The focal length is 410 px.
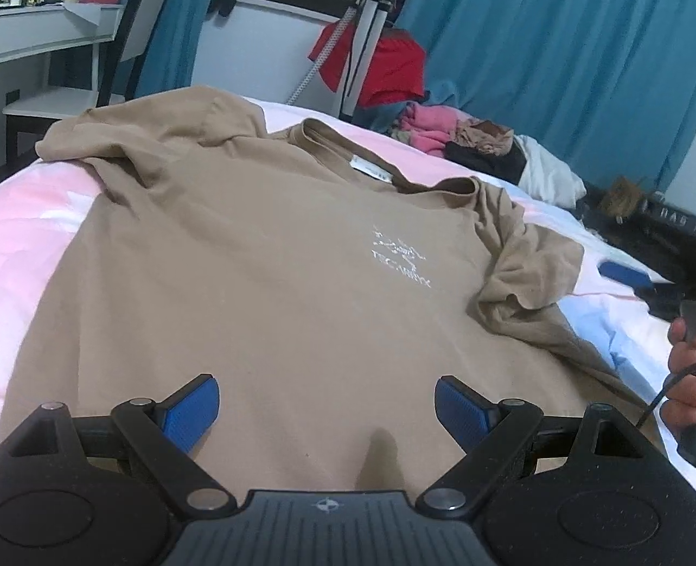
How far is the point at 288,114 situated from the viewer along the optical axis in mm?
543

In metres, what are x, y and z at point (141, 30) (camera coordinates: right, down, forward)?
(-0.641, -0.805, 0.972)

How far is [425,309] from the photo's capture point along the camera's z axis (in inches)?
12.13

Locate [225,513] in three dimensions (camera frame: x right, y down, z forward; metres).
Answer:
(-0.019, 0.038, 0.056)

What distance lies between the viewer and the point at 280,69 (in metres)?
1.464

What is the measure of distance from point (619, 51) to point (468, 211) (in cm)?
160.6

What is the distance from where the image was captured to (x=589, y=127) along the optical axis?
1468 millimetres

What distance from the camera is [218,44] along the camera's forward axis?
1.391 meters

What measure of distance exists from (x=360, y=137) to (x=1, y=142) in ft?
5.023

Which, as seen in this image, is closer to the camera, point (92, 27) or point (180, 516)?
point (180, 516)

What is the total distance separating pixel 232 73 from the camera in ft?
4.793

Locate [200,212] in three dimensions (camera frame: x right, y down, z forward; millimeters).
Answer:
(-114, -55, 296)

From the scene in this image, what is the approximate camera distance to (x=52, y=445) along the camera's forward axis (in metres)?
0.070

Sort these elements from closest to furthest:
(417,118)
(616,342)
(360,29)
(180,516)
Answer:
(180,516)
(616,342)
(360,29)
(417,118)

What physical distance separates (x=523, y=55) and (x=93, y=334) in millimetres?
1747

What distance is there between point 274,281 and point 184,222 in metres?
0.087

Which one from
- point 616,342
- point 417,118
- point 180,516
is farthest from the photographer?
point 417,118

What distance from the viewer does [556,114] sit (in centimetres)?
147.6

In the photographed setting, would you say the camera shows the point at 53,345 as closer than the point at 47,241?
Yes

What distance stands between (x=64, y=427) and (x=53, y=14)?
137.2cm

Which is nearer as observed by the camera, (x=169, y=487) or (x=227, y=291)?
(x=169, y=487)

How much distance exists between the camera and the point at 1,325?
165 millimetres

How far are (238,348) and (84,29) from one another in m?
1.438
